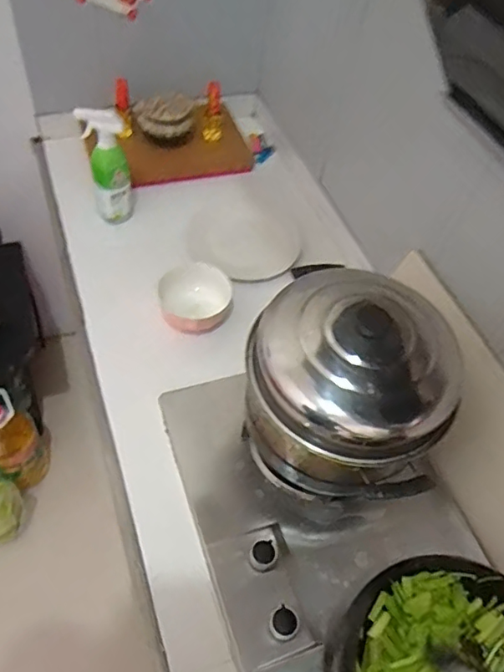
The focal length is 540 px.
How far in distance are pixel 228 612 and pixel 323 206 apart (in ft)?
2.534

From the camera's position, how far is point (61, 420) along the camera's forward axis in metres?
1.655

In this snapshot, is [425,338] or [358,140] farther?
[358,140]

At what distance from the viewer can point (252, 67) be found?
134.1 centimetres

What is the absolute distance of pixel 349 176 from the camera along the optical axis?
3.593 feet

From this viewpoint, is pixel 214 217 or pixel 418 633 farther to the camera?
pixel 214 217

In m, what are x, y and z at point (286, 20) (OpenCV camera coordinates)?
(0.077, -0.723, 1.264)

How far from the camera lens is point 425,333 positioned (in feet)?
2.220

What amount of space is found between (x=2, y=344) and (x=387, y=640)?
1.055m

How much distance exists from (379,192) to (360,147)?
9.9 centimetres

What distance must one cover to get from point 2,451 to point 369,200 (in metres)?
1.065

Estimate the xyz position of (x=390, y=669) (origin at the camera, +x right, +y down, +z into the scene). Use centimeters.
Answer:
(15.8, 38.1, 62.2)

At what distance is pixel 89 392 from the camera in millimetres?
1681

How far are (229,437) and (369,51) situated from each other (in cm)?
72.8

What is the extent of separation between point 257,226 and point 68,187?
1.374ft

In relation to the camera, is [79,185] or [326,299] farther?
[79,185]

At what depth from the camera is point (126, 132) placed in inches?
48.15

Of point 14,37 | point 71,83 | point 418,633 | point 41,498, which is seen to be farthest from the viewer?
point 41,498

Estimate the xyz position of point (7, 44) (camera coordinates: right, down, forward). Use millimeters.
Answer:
(-472, -563, 1044)

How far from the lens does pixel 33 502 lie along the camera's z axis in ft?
4.767

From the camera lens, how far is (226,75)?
52.55 inches

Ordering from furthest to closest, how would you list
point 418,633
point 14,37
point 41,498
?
point 41,498 > point 14,37 > point 418,633

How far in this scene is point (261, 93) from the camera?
1388mm
